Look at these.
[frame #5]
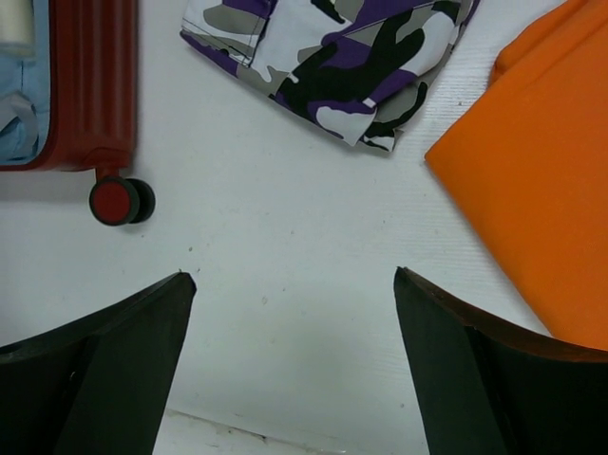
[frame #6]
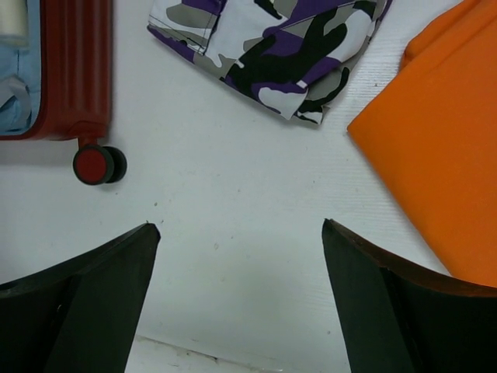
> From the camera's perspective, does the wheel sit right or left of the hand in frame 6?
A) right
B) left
B
